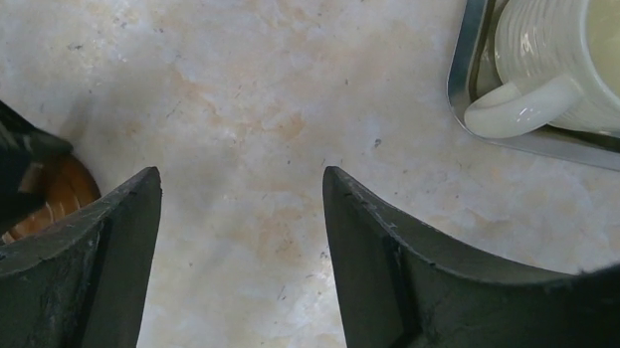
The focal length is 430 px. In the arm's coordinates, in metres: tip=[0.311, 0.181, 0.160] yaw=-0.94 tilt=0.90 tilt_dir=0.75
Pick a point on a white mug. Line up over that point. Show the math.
White mug: pixel (585, 31)
Where the gripper would land: (275, 152)
Gap right in the picture ≈ 0.142 m
Gap up in the picture ≈ 0.060 m
Picture right, in the arm's axes = (cos(yaw), sin(yaw)) = (cos(-0.94), sin(-0.94)) = (0.590, -0.808)
Picture up, in the arm's axes = (-sin(yaw), cos(yaw)) = (0.808, 0.590)
Move = gap right × picture right + gap up × picture up = 0.142 × (0.590, -0.808) + 0.060 × (0.808, 0.590) = (0.132, -0.079) m
New position = tip + move = (0.311, 0.181) + (0.132, -0.079) = (0.443, 0.102) m
Distance to move = √(0.132² + (-0.079)²) = 0.154 m
Lined up already (within 0.02 m)? 0.154 ≥ 0.02, so no
